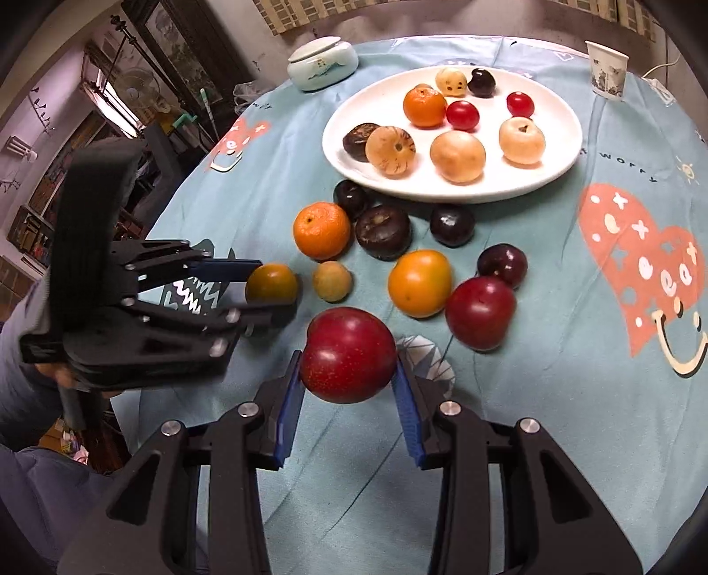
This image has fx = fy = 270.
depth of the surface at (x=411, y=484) 123 millimeters
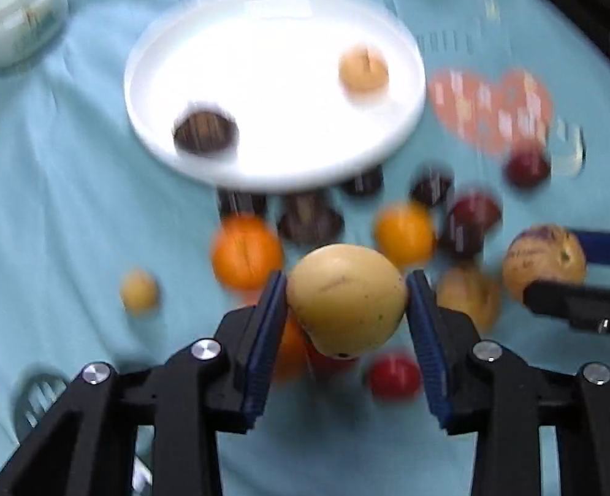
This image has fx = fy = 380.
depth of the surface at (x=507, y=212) 268 millimeters
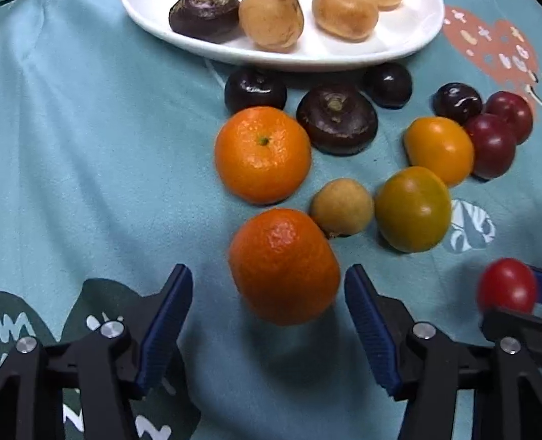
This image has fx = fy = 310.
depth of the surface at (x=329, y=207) 137 millimeters
